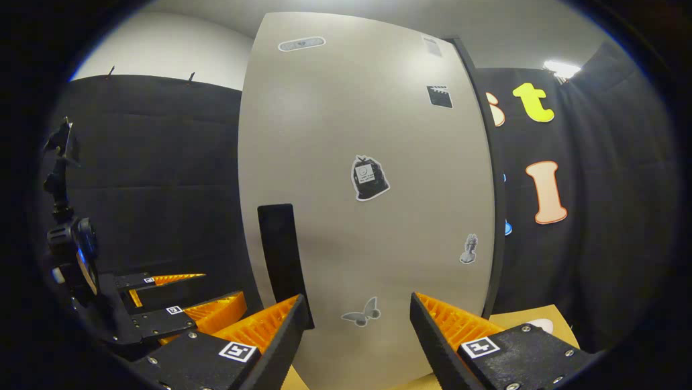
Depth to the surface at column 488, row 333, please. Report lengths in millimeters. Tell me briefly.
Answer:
The distance from the camera to the surface at column 488, row 333 is 68 millimetres.
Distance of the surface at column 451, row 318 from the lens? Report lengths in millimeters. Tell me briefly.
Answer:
The estimated depth of the surface at column 451, row 318 from the camera is 96 millimetres.
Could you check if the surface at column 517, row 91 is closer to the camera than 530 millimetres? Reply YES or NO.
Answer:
NO
